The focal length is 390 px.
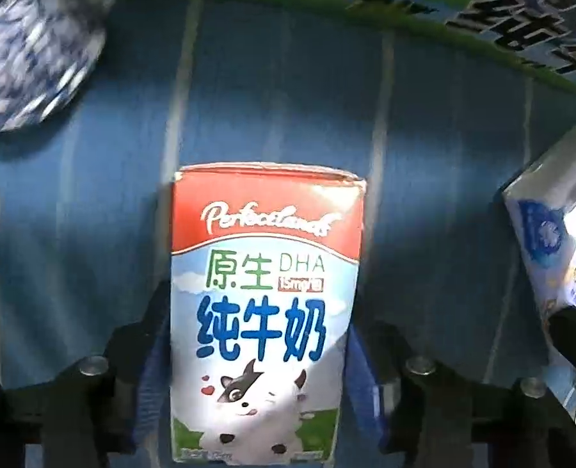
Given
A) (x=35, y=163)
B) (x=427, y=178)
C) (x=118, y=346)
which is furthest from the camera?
(x=427, y=178)

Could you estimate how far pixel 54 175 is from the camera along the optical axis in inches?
4.17

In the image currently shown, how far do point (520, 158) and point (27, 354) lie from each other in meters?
0.192

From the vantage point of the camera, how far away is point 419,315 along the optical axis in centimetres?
13.0

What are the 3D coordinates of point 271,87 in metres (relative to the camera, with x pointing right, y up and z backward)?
(-0.005, 0.044, -0.114)

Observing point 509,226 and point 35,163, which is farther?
point 509,226

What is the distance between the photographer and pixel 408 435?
0.073 m

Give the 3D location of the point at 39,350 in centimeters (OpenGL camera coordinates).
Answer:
(-8.3, -4.3, -11.1)

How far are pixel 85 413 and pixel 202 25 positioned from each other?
0.365ft

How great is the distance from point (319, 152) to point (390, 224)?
0.108 ft

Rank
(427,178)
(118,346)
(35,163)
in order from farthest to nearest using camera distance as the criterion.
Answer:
(427,178) > (35,163) > (118,346)

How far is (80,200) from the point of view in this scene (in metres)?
0.108

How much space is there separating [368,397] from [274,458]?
0.042 m

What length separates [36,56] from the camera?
85 mm

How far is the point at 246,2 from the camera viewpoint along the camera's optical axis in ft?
0.367

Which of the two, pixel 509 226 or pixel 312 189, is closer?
pixel 312 189

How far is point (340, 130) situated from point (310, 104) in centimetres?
1.3

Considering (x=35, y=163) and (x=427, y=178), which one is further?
(x=427, y=178)

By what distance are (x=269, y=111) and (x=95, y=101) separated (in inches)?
2.15

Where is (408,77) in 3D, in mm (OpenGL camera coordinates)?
(41, 51, -121)

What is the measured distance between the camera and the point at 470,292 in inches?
5.21

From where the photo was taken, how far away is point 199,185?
3.56 inches

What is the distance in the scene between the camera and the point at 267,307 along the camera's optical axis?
0.097 m
